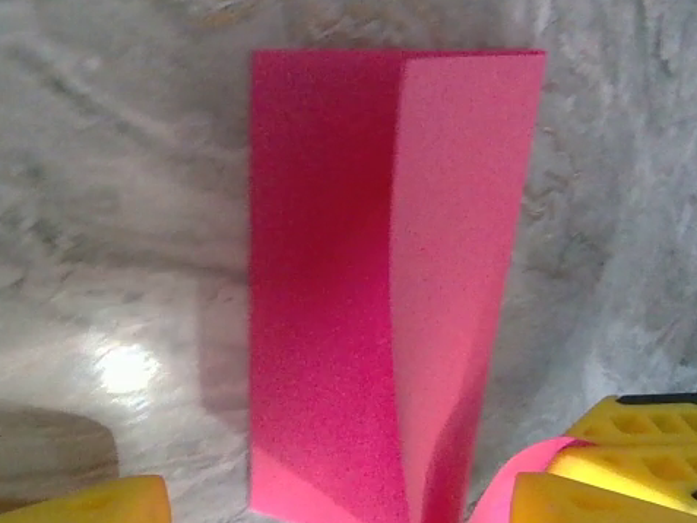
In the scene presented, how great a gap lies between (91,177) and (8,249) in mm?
13

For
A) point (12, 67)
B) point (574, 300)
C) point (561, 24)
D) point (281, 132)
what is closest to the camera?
point (12, 67)

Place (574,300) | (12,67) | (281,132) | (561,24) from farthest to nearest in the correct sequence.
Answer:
(574,300) > (561,24) > (281,132) > (12,67)

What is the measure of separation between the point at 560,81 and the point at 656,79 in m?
0.09

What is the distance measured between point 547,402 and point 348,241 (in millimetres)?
211

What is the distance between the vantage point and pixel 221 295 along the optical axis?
0.10m

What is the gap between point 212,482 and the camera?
0.11 metres

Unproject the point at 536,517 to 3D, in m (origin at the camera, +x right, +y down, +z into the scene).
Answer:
(0.027, 0.037, 0.082)

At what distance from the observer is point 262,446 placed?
11.3 cm

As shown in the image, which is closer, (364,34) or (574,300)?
(364,34)

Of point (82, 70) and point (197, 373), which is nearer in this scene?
point (82, 70)

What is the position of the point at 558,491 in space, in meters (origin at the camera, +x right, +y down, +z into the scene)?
(0.030, 0.033, 0.080)

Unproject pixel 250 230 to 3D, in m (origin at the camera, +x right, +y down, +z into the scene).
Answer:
(-0.016, -0.005, 0.096)

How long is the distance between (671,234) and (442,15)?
28.0 centimetres

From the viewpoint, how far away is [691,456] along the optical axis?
0.550ft

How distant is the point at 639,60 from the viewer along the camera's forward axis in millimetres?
204

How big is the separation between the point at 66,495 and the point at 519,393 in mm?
189

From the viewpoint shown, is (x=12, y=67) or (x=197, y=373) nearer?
(x=12, y=67)

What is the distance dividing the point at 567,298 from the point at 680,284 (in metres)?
0.24

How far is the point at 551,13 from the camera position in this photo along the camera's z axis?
147 mm

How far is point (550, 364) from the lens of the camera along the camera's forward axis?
0.815 feet

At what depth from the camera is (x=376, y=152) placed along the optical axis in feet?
0.28

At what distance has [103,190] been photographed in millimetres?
75
